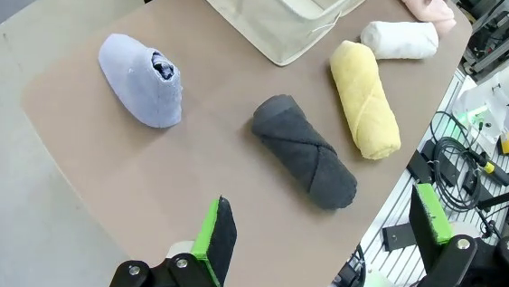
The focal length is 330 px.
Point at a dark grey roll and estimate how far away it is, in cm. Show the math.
Location: (281, 126)
Edge pixels: (262, 103), (350, 203)
Size in the image = sqrt((350 - 262)**2 + (203 - 103)**2) = 133 px
True size ~ 21.0 cm
Depth = focal length * true size / size in the image = 330 * 21.0 / 133 = 52.1 cm
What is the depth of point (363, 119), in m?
0.58
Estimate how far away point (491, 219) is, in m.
0.86
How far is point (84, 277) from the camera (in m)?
0.96
